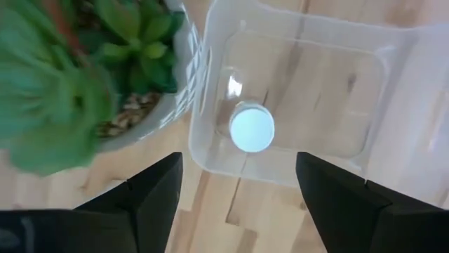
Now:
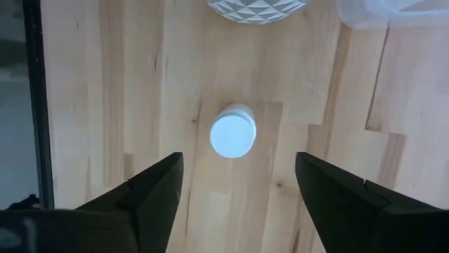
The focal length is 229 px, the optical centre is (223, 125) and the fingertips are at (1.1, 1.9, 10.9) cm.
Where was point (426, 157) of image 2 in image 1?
[272, 251]
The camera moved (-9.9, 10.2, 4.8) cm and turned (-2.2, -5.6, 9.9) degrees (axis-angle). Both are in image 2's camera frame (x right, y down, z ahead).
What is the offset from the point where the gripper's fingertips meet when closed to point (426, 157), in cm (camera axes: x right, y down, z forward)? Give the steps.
Match in image 1: (272, 251)
Lens distortion: small
Corrected for the turn = (272, 251) rotated by (2.2, 5.6, -9.9) degrees = (315, 231)
Parallax in x = 315 - 426 = -111 px
Pixels from centre = 315 - 223 = 92 px
Depth = (focal length · move right - pixels from centre · move ahead) / parallax = (229 · (-9.9) - 92 · 4.8) / (-111) = (-2267.1 - 441.6) / (-111) = -2708.7 / (-111) = 24.4 cm
Right of the camera ≈ 21.9 cm
Down from the camera ≈ 3.4 cm
Offset = (right, down, depth) - fingertips = (21.9, 3.4, 24.4) - (1.1, 1.9, 10.9) = (20.8, 1.5, 13.5) cm
Is that point where the fingertips would close? no
